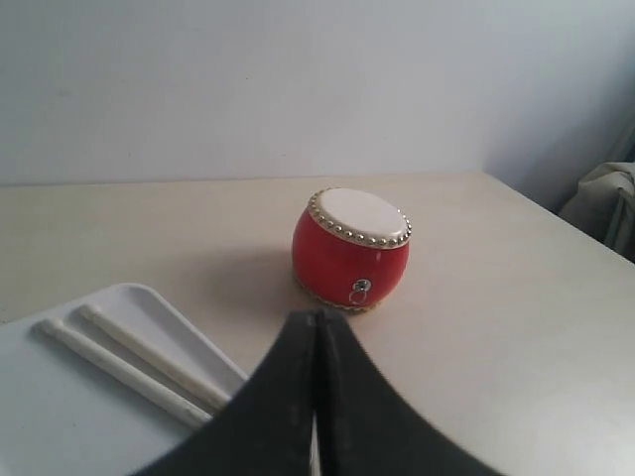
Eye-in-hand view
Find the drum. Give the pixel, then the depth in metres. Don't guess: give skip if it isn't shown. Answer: (349, 260), 0.509 m
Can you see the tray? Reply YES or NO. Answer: YES
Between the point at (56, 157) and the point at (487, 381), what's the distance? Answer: 0.556 m
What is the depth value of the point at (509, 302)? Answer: 0.655 m
